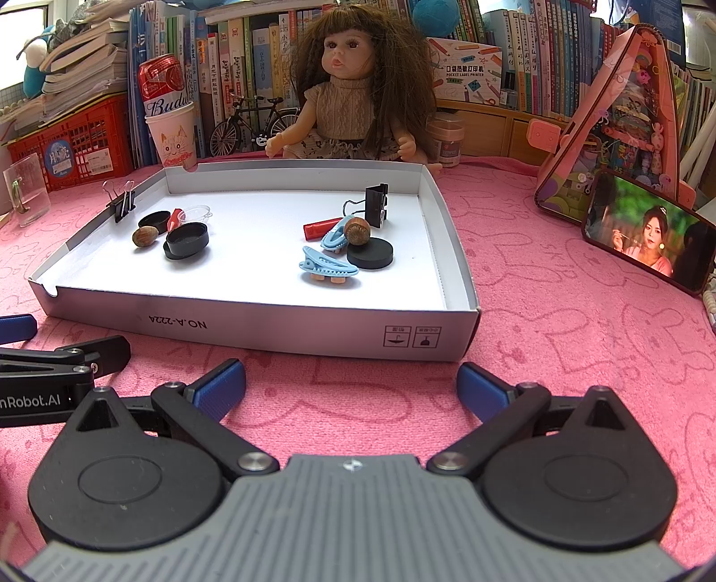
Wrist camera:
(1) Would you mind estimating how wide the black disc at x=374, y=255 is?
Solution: 32 mm
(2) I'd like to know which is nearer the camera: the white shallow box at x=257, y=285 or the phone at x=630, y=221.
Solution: The white shallow box
